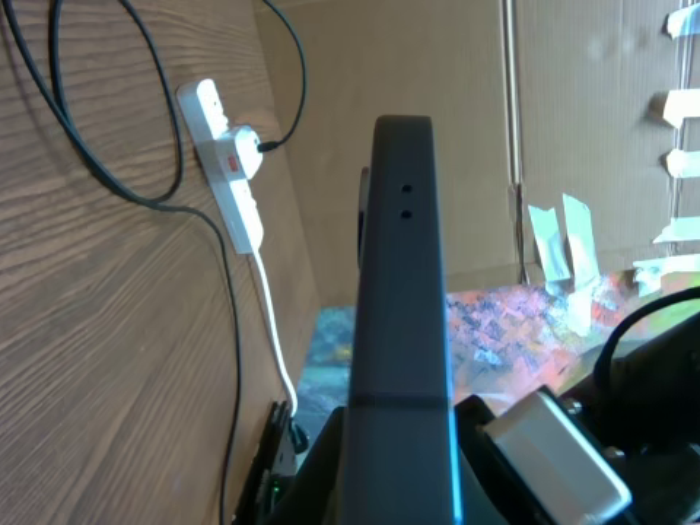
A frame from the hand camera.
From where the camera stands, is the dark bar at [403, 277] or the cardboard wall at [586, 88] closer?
the dark bar
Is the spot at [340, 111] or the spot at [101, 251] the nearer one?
the spot at [101, 251]
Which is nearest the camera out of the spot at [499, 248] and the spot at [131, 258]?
the spot at [131, 258]
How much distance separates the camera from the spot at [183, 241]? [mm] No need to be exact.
approx. 469 mm
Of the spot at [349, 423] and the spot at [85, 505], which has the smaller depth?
the spot at [349, 423]
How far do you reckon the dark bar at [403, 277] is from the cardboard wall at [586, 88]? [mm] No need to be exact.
approx. 933 mm
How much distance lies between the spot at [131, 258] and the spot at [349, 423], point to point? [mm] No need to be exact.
approx. 362 mm
